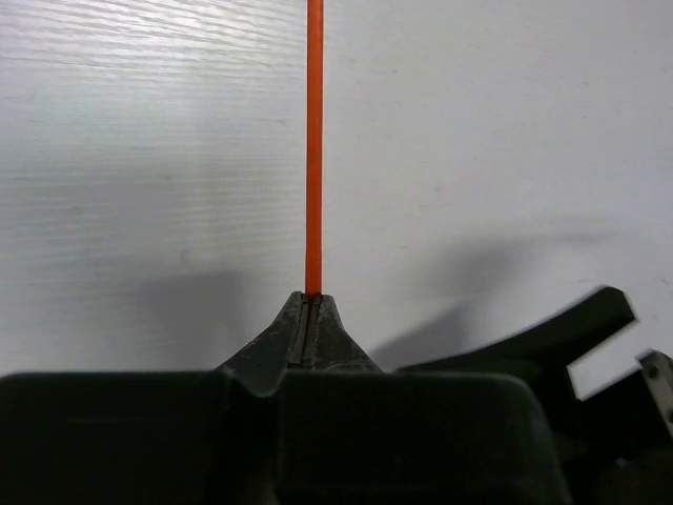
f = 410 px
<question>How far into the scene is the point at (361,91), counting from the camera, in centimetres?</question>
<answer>20.3</answer>
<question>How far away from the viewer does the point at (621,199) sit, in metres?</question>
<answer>0.310</answer>
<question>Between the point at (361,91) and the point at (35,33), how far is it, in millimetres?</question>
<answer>134</answer>
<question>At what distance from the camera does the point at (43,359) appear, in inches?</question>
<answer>7.3</answer>
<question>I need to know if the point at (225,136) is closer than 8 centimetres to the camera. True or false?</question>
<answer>False</answer>
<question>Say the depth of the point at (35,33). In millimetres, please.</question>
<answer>148</answer>
